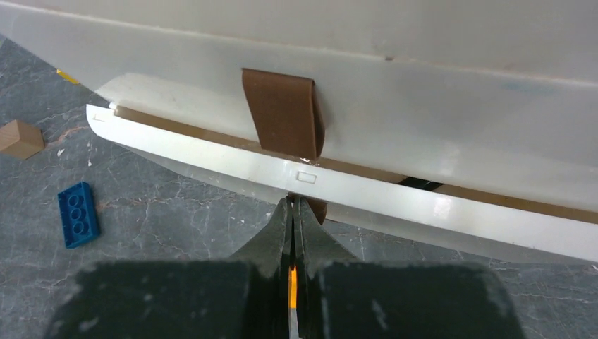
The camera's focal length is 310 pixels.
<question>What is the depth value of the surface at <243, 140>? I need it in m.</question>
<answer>0.142 m</answer>
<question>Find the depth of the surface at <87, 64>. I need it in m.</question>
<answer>0.115 m</answer>
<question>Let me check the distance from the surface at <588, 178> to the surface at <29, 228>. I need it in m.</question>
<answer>0.462 m</answer>
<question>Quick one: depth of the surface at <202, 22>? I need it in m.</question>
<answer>0.068 m</answer>
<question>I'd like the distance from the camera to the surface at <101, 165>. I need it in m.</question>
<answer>0.344 m</answer>
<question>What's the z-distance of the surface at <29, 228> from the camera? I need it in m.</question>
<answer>0.339 m</answer>
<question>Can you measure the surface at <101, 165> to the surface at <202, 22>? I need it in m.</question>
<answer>0.344 m</answer>
